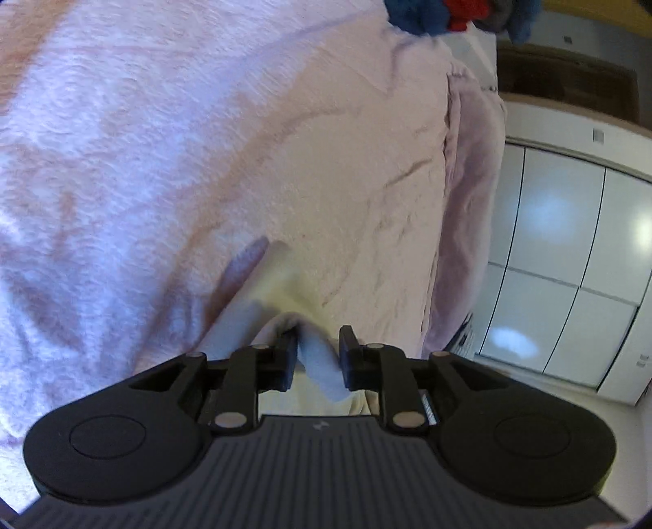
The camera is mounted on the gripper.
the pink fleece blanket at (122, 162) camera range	4 in
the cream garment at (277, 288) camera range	7 in
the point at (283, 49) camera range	6 in
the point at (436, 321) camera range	27 in
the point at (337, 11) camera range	6 in
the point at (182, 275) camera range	6 in
